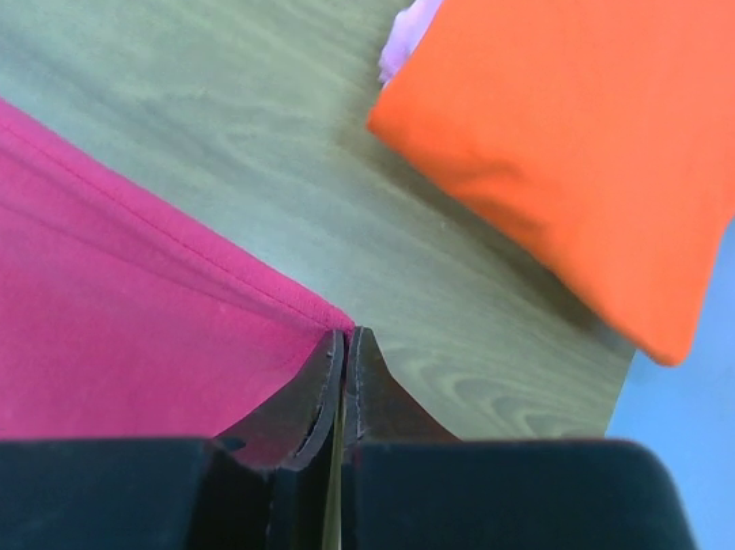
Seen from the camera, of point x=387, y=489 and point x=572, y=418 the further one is point x=572, y=418.
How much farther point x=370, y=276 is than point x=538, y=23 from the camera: 4.2 cm.
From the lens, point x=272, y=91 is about 26.0 cm away.
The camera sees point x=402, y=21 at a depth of 25.4 cm.
